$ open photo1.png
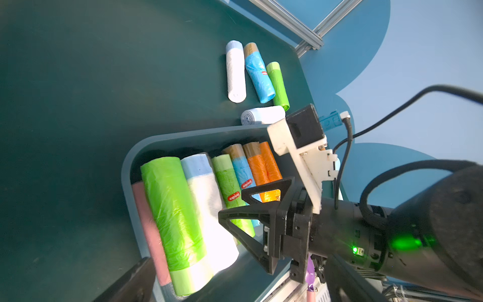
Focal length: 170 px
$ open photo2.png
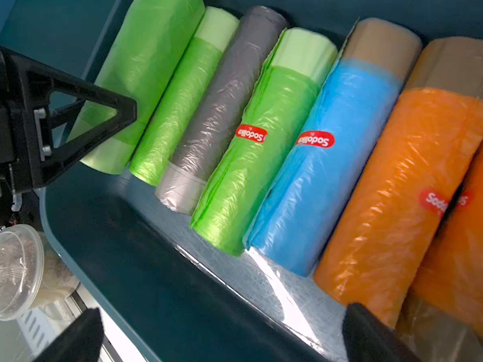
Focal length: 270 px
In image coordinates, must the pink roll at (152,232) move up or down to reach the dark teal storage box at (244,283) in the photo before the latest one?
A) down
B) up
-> A
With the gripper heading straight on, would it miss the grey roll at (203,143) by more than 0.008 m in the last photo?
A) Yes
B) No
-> A
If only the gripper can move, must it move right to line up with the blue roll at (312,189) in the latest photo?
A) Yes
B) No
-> A
